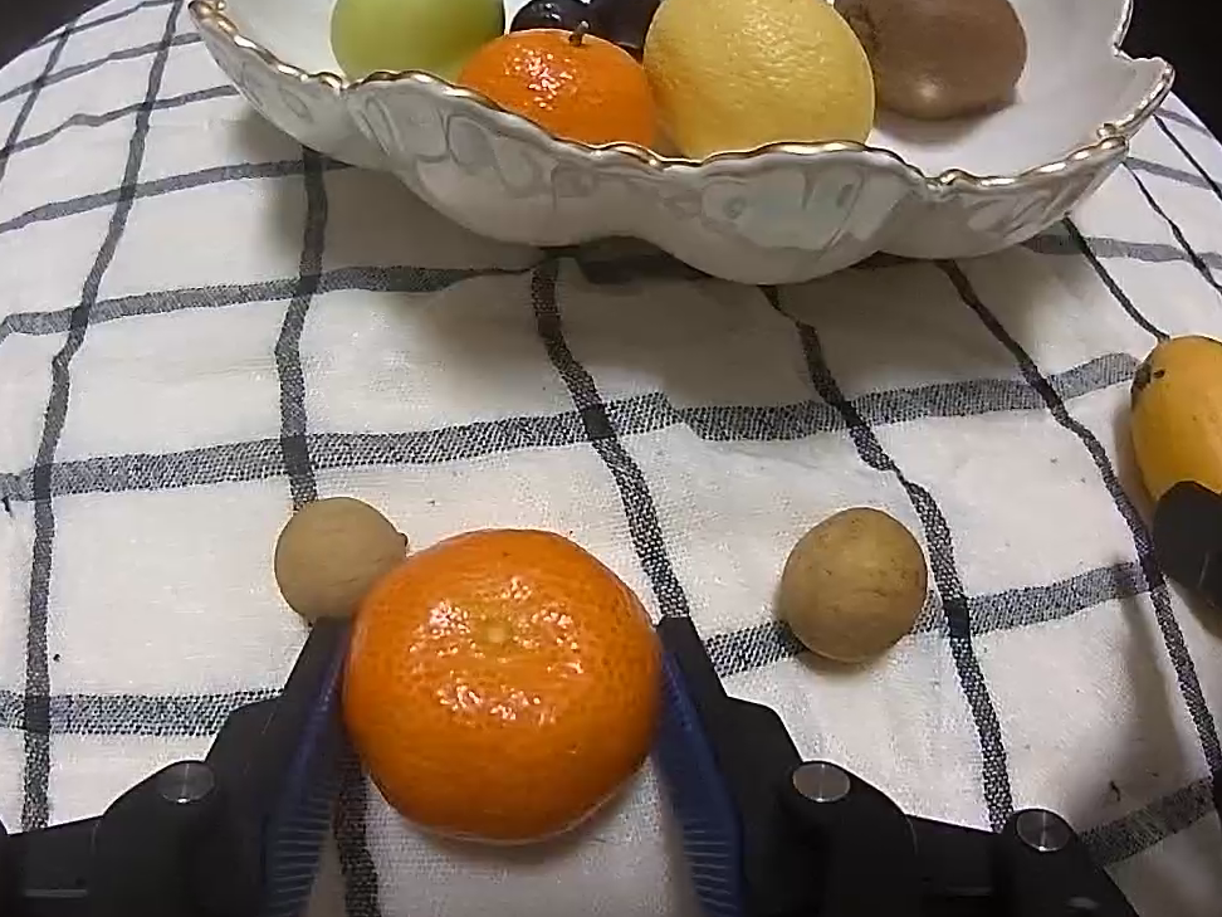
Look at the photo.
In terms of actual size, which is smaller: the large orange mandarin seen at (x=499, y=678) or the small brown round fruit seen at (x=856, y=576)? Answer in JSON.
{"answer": "small brown round fruit"}
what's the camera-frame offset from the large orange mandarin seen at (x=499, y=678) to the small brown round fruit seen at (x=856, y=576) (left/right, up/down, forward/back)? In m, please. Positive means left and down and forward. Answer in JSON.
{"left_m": -0.057, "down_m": -0.008, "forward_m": 0.020}
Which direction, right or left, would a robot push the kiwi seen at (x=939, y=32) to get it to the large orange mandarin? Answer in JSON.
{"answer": "left"}
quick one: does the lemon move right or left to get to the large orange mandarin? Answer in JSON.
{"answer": "left"}
